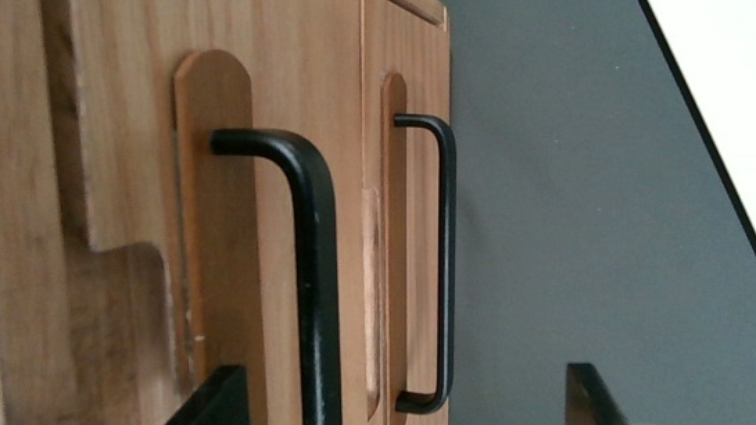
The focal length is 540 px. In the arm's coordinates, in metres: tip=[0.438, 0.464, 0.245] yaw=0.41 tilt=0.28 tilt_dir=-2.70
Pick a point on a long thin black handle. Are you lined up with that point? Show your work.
Long thin black handle: at (293, 153)
Spot straight below the gripper: (521, 211)
Error right in the picture ≈ -0.021 m
Error up in the picture ≈ 0.065 m
Picture right, in the arm's axes = (cos(yaw), sin(yaw)) = (cos(0.41), sin(0.41)) = (0.917, 0.399)
Picture up, in the arm's axes = (-sin(yaw), cos(yaw)) = (-0.399, 0.917)
Move = error right × picture right + error up × picture up = -0.021 × (0.917, 0.399) + 0.065 × (-0.399, 0.917) = (-0.045, 0.051) m
Goal = tip + move = (0.438, 0.464) + (-0.045, 0.051) = (0.393, 0.515) m
Length of the move = √((-0.045)² + 0.051²) = 0.068 m
Lined up (within 0.02 m)? 0.068 ≥ 0.02, so no
